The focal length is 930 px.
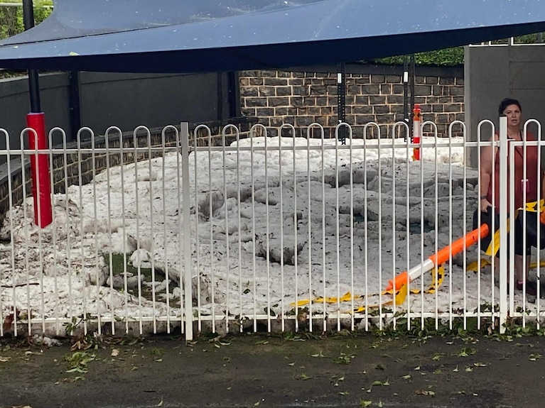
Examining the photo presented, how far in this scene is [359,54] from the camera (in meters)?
6.54

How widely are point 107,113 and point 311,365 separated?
9.93 metres

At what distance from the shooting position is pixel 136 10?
20.8 feet

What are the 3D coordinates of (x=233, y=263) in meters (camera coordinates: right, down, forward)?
(-0.34, 0.52, 8.17)

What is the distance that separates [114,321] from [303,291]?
152 cm

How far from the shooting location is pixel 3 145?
10.7 metres

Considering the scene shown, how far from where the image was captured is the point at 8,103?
1119 cm

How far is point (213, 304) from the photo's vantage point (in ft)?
21.6

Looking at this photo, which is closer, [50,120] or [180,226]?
[180,226]

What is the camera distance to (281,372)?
591 cm

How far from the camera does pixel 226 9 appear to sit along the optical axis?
6.12m

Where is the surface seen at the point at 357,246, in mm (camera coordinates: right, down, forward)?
(804, 406, 8828)

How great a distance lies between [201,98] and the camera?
17.9m

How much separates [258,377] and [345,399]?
660mm

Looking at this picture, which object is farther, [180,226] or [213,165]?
[213,165]

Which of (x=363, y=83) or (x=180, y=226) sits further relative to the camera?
(x=363, y=83)

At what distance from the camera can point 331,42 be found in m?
5.69

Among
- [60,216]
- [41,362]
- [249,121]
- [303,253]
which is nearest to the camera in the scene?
[41,362]

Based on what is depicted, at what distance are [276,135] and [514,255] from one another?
42.5 ft

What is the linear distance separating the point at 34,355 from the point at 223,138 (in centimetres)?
197

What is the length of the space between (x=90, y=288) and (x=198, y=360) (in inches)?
68.5

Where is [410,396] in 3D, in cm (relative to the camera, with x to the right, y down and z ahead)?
(80, 112, 541)

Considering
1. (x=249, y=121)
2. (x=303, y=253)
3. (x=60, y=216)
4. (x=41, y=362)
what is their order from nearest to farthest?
(x=41, y=362) → (x=303, y=253) → (x=60, y=216) → (x=249, y=121)
